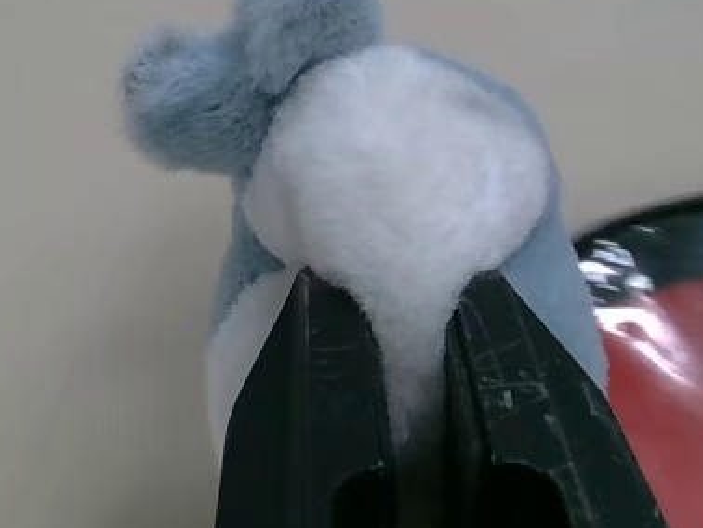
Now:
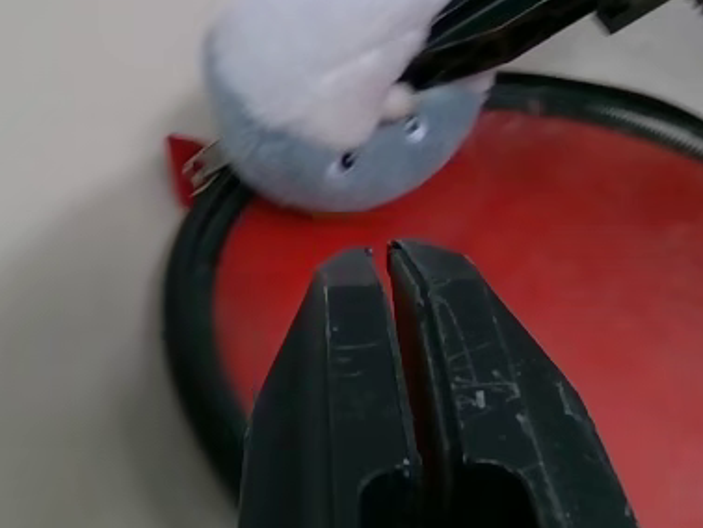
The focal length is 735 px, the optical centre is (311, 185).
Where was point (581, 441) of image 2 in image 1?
on the gripper
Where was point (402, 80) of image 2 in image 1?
moved
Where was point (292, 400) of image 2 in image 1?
on the gripper
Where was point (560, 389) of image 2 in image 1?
on the gripper
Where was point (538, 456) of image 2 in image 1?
on the gripper
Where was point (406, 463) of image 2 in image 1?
on the gripper
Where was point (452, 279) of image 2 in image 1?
on the gripper
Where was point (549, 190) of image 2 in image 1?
out of view
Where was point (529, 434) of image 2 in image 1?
on the gripper
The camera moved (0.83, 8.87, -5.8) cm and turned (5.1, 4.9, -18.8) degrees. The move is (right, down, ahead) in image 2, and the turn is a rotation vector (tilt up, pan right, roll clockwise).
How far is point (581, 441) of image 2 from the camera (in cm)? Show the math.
In image 1: it moves with the camera, so can't triangulate
Estimated depth: about 6.3 cm
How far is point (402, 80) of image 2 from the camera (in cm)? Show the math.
In image 1: it moved, so can't triangulate
Estimated depth: about 18.2 cm
